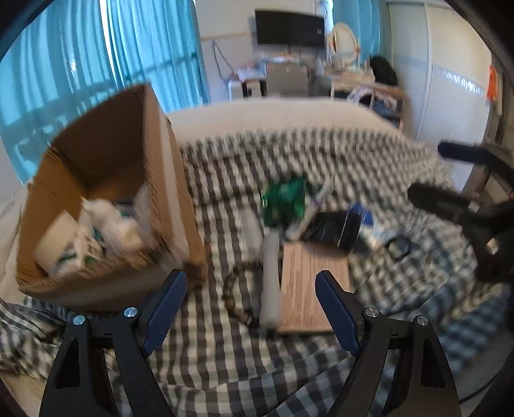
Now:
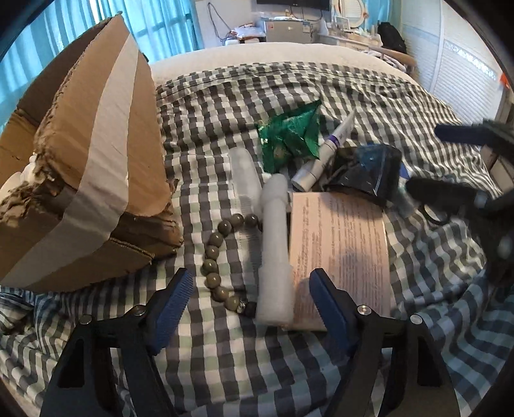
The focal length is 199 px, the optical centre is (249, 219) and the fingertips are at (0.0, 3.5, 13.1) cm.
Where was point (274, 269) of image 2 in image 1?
[270, 294]
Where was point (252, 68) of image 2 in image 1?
[256, 139]
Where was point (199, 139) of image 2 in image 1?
[215, 200]
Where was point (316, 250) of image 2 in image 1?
[299, 281]
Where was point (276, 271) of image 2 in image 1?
[272, 295]
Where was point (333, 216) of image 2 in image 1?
[311, 259]
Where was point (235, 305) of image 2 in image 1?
[245, 319]
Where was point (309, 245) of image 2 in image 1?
[294, 278]
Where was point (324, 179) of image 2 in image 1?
[309, 232]
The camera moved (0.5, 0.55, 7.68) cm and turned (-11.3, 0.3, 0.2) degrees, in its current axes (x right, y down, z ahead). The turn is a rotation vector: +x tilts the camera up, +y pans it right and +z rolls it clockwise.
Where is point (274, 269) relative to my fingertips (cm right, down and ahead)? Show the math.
In image 1: (270, 294)
Lens distortion: too large to triangulate
Depth: about 11.6 cm
Right of the camera = (x - centre x) * depth / focal length = (274 - 249) * 11.6 / 199 = 1.5 cm
Down from the camera = (y - centre y) * depth / focal length = (269 - 219) * 11.6 / 199 = 2.9 cm
From the fingertips = (right, down, depth) - fingertips = (1.5, 2.9, 11.6) - (0.0, 3.5, 13.1) = (1.5, -0.6, -1.5) cm
Between the fingers? yes
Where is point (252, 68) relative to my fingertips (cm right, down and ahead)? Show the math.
In image 1: (256, 139)
Lens distortion: too large to triangulate
Depth: about 20.0 cm
Right of the camera: about 0.4 cm
Down from the camera: about -19.6 cm
From the fingertips = (right, down, depth) - fingertips = (0.4, -19.6, 20.0) - (0.0, 3.5, 13.1) = (0.4, -23.1, 6.9) cm
Between the fingers? no
